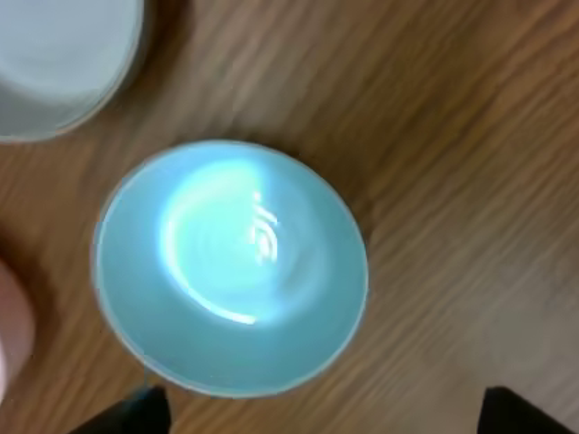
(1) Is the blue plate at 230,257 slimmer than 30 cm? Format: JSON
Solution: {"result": true}
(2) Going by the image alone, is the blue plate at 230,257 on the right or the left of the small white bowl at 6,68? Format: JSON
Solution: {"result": "right"}
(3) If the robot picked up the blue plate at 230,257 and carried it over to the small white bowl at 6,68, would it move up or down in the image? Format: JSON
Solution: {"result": "up"}
